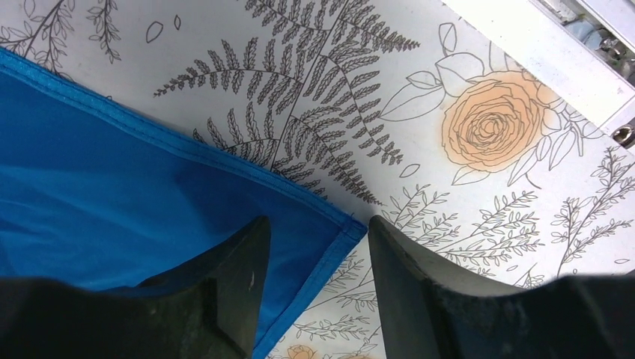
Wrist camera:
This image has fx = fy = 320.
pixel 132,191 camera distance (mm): 141
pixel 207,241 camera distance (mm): 156
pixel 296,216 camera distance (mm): 148
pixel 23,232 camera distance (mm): 153
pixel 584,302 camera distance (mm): 32
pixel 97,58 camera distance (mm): 115
